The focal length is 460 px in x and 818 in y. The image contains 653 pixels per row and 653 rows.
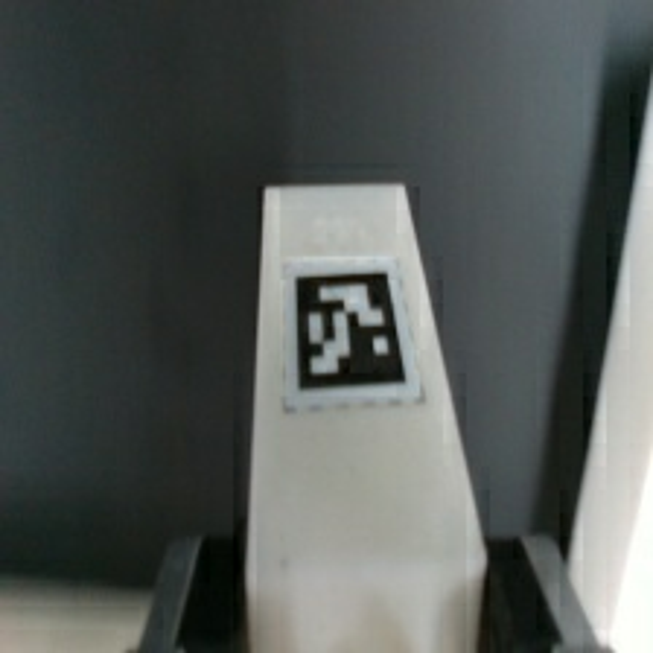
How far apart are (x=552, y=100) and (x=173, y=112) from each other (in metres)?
0.13

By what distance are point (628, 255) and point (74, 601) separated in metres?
0.22

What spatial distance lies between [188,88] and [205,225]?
0.03 m

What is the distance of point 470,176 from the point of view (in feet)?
0.54

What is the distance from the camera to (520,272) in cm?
17.3

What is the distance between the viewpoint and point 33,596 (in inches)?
7.08

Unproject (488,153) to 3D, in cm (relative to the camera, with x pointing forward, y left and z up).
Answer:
(16.3, -5.6, 3.4)

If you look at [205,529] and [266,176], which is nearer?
[266,176]

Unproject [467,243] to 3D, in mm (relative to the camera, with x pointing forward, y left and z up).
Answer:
(169, -50, 16)

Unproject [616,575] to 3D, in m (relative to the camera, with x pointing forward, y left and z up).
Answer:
(0.171, -0.106, -0.053)

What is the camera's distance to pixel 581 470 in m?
0.19

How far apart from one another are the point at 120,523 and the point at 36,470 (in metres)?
0.03

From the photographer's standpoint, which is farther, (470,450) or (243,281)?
(470,450)

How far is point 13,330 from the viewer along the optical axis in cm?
16.3

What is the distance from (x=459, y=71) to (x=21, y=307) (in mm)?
158

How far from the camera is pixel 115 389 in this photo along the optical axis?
0.17m

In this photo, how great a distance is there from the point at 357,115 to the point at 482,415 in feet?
0.28

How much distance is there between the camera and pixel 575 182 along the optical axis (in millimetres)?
168

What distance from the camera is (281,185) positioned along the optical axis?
160 millimetres

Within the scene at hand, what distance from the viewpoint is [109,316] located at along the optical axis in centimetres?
16.4

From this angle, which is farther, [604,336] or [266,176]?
[604,336]
